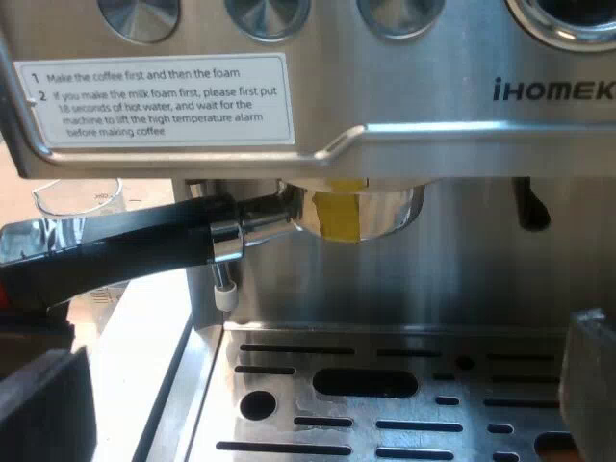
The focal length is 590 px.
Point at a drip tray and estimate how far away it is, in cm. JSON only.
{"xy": [304, 397], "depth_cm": 31.2}
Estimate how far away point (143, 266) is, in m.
0.212
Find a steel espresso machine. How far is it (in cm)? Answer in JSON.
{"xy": [390, 225], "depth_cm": 21.0}
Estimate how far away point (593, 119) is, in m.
0.147
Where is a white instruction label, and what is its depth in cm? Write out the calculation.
Position in the image: (221, 100)
Edges: (33, 105), (290, 98)
Size in the image = sqrt((290 - 33)**2 + (105 - 98)**2) = 257 px
Physical size ~ 6.8 cm
Depth = focal length * physical size / size in the image = 590 * 6.8 / 257 = 15.6 cm
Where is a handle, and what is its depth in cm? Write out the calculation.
Position in the image: (133, 244)
Edges: (105, 216), (124, 280)
Size in the image = sqrt((124 - 105)**2 + (280 - 216)**2) = 67 px
Physical size ~ 2.4 cm
Depth = focal length * physical size / size in the image = 590 * 2.4 / 67 = 21.1 cm
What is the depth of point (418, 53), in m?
0.140
